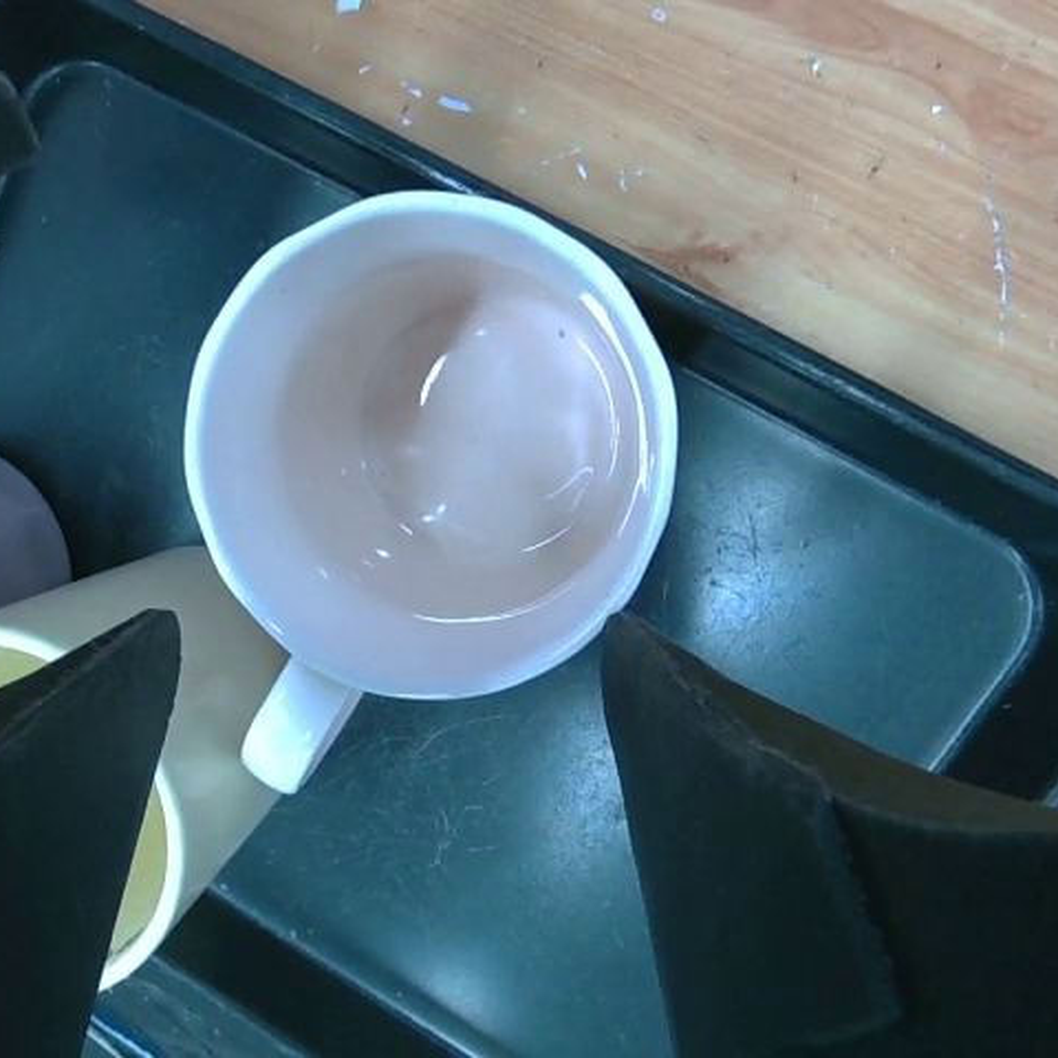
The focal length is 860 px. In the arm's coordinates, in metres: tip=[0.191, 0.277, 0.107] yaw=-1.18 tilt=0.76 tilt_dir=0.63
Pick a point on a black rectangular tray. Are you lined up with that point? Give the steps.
Black rectangular tray: at (873, 567)
Where the gripper would land if it went straight down: (426, 598)
Gap right in the image ≈ 0.103 m
Gap up in the image ≈ 0.000 m
Image right, in the arm's axes = (cos(yaw), sin(yaw)) = (cos(-1.18), sin(-1.18)) = (0.381, -0.925)
Image up, in the arm's axes = (-sin(yaw), cos(yaw)) = (0.925, 0.381)
Move = gap right × image right + gap up × image up = 0.103 × (0.381, -0.925) + 0.000 × (0.925, 0.381) = (0.039, -0.095) m
Target = tip + move = (0.191, 0.277) + (0.039, -0.095) = (0.230, 0.182) m
Distance to move = √(0.039² + (-0.095)²) = 0.103 m
Lined up (within 0.02 m)? 0.103 ≥ 0.02, so no
